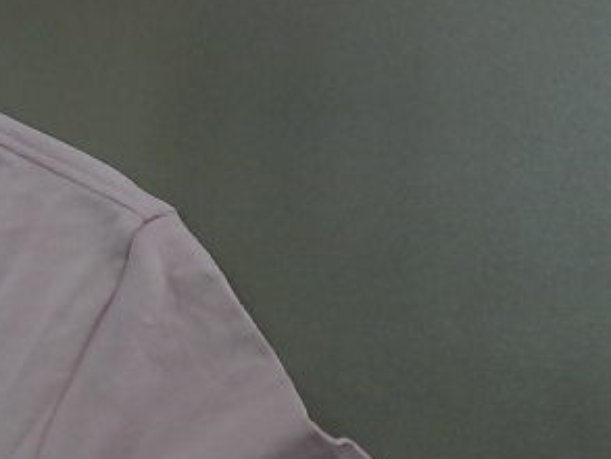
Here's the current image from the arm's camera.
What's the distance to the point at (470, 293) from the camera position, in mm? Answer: 305
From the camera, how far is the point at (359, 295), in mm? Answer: 311
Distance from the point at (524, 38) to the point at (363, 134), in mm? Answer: 68
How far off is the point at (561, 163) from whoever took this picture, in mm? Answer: 318
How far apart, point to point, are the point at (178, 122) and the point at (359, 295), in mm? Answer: 95
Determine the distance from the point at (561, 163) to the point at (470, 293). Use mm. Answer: 55
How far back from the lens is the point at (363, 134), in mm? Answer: 334
